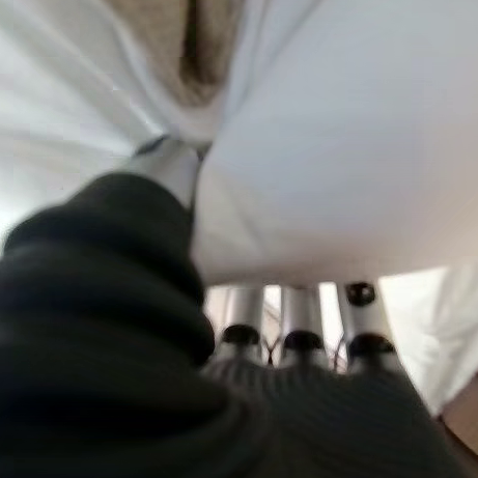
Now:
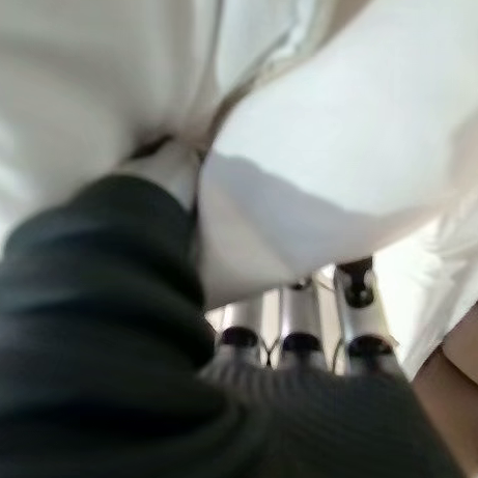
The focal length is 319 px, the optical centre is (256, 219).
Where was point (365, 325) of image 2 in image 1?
on the gripper
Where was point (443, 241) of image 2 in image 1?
[438, 325]
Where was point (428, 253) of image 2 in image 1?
[426, 335]
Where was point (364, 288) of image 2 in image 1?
on the gripper
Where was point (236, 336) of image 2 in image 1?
on the gripper
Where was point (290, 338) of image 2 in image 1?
on the gripper
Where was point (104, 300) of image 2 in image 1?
on the gripper
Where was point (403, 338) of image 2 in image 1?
hidden
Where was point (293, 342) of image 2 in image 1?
on the gripper
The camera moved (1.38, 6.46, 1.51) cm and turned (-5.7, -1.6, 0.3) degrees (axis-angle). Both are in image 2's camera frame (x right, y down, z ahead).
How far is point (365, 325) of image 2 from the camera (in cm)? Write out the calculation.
In image 1: it moves with the camera, so can't triangulate
Depth by eye ≈ 10.1 cm
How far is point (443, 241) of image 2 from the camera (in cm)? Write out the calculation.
In image 1: (438, 325)
Lens distortion: too large to triangulate
Depth by eye ≈ 41.0 cm
